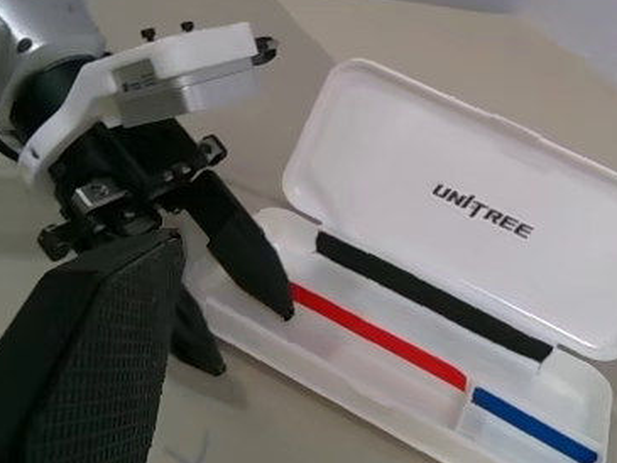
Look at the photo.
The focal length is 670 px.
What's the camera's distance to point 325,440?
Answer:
Its depth is about 26.8 centimeters.
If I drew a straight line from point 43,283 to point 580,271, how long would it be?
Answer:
I'd say 28.2 centimeters.
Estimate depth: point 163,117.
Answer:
23.8 centimeters.
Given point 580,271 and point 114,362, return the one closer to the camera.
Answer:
It's point 114,362.
